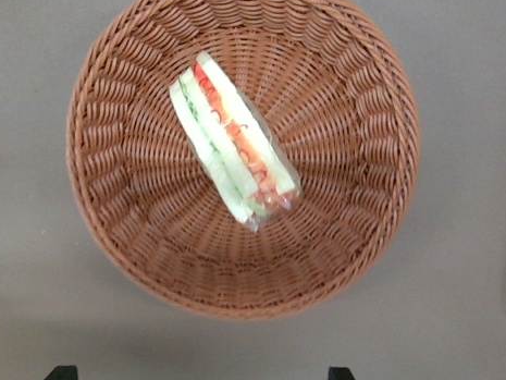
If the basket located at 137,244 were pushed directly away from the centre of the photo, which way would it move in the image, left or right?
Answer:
left
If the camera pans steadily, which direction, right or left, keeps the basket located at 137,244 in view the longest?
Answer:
left
